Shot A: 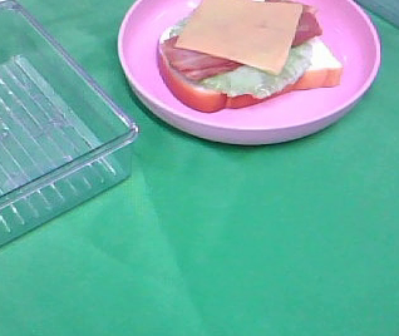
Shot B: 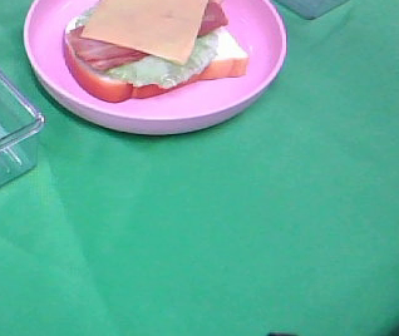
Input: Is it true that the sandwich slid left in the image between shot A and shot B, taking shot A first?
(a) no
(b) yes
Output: (b) yes
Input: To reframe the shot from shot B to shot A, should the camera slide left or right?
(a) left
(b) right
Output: (a) left
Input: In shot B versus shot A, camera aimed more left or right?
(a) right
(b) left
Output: (a) right
